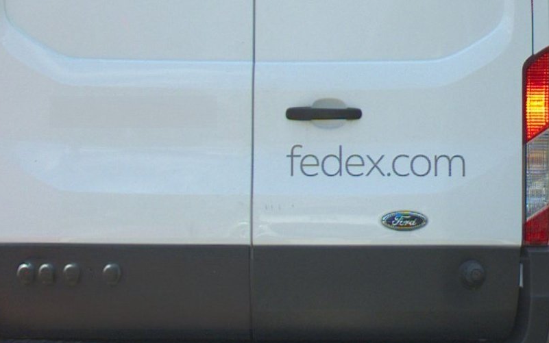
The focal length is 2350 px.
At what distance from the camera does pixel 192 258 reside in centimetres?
731

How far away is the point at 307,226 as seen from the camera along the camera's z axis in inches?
285

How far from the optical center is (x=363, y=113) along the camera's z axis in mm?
7293

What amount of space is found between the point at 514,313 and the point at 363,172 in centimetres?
64

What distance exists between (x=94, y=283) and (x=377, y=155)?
0.97 meters

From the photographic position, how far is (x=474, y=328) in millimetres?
7202

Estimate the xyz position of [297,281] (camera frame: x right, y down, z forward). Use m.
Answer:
(0.07, 0.33, 7.24)

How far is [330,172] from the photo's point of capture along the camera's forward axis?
287 inches

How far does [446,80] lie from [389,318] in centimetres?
75

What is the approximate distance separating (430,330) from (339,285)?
1.04 feet

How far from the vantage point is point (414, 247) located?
724cm

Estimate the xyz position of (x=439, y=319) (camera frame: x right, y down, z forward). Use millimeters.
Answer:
(508, 451, 7218)

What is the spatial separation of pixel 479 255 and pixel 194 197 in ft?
2.95

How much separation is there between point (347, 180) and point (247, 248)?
1.23 feet

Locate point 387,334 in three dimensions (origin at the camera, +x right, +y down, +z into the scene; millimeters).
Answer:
(346, 498, 7226)

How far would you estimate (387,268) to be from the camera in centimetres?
724

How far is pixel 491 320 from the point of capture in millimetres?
7244

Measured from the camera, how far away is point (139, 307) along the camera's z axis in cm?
736
